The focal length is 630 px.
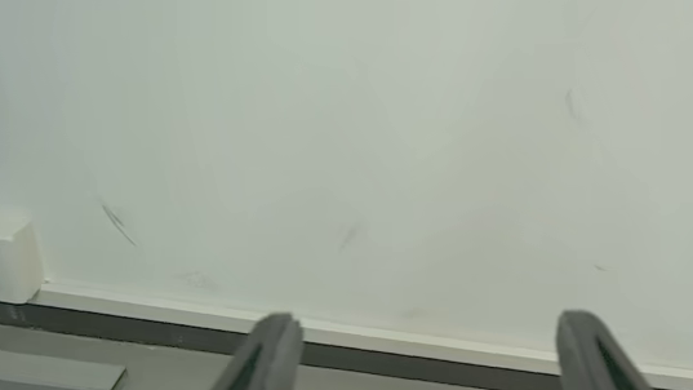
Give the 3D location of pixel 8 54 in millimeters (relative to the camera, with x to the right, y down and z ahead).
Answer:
(-330, -135, 675)

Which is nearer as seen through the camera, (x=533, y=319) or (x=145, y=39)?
(x=145, y=39)

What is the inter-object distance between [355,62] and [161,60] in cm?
18.8

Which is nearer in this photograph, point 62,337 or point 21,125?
point 21,125

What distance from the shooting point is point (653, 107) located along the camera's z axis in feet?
1.912

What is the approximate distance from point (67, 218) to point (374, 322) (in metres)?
0.371

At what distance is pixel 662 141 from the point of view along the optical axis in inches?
23.43

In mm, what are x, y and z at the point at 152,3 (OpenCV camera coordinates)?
(-175, -174, 628)

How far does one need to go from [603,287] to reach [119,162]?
54.6 centimetres

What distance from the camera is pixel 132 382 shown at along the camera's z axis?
0.754 m

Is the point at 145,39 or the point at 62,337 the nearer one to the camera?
the point at 145,39

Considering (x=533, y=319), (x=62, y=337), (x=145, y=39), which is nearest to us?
(x=145, y=39)

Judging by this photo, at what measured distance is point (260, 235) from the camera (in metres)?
0.722

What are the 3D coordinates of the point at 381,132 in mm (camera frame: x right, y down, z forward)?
(36, -61, 643)

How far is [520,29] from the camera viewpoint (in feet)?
1.891

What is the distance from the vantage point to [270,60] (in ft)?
2.072

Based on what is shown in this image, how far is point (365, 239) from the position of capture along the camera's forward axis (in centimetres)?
70.2

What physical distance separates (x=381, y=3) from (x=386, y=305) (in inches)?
13.16

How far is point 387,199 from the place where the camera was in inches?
26.57

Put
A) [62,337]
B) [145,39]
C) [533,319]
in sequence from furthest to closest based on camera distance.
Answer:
[62,337], [533,319], [145,39]

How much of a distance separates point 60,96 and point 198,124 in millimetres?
143

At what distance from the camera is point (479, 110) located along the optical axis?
616 millimetres

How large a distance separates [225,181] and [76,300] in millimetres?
259
